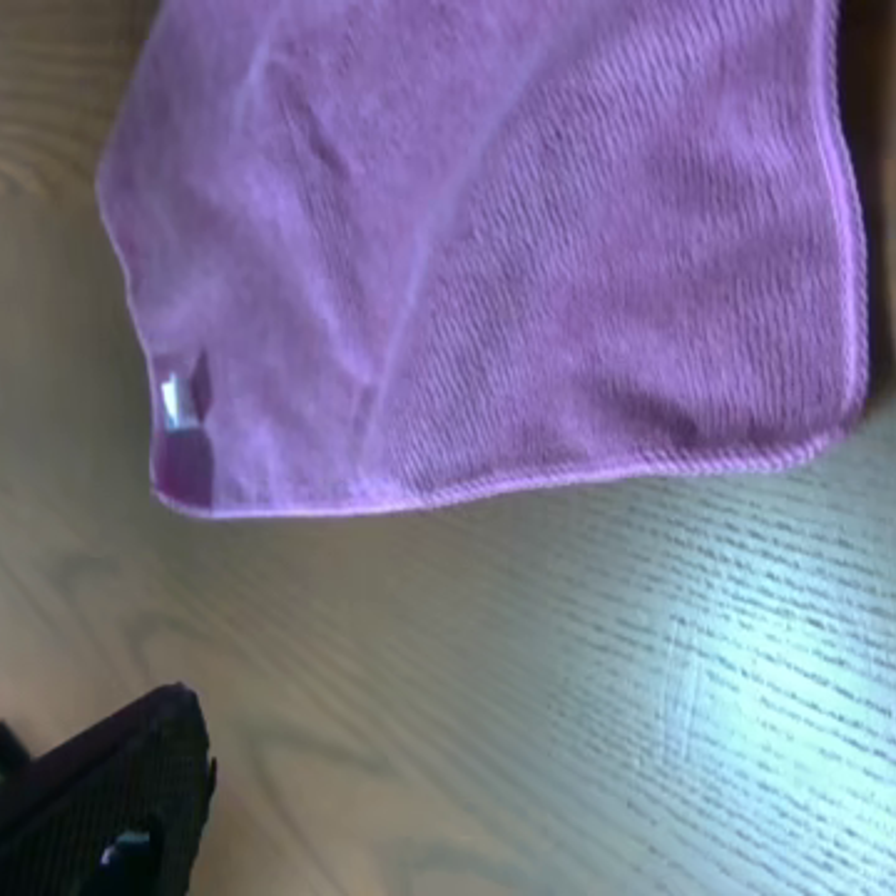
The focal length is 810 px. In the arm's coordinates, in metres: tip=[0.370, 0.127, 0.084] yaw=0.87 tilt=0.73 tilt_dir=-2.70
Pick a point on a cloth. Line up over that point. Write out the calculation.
Cloth: pixel (484, 225)
Where the gripper would land: (832, 560)
Gap right in the picture: about -0.097 m
Gap up in the picture: about 0.074 m
Picture right, in the arm's axes = (cos(yaw), sin(yaw)) = (cos(0.87), sin(0.87)) = (0.645, 0.764)
Picture up, in the arm's axes = (-sin(yaw), cos(yaw)) = (-0.764, 0.645)
Move = gap right * picture right + gap up * picture up = -0.097 * (0.645, 0.764) + 0.074 * (-0.764, 0.645) = (-0.119, -0.026) m
New position = tip + move = (0.370, 0.127) + (-0.119, -0.026) = (0.251, 0.101) m
Distance to move = sqrt((-0.119)^2 + (-0.026)^2) = 0.122 m
Lined up to begin with (within 0.02 m)? 0.122 >= 0.02, so no
